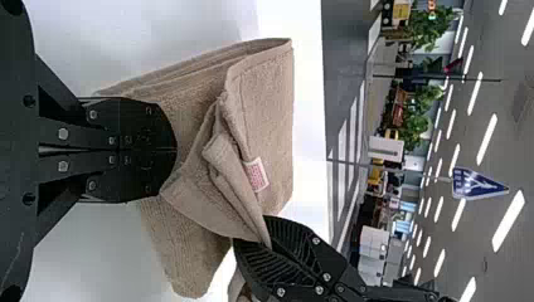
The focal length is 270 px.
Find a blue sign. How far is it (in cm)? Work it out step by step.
Location: (474, 186)
Edge pixels: (452, 183), (501, 183)
Apparent size = 501 - 452 = 49 px
Real size ≈ 49.7 cm
Distance from the camera = focal length * real size / apparent size = 270 * 49.7 / 49 = 273.9 cm
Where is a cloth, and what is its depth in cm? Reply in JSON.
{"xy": [210, 193], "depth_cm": 19.3}
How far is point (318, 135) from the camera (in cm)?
57.9
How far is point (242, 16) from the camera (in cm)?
27.6
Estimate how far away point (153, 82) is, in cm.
18.7
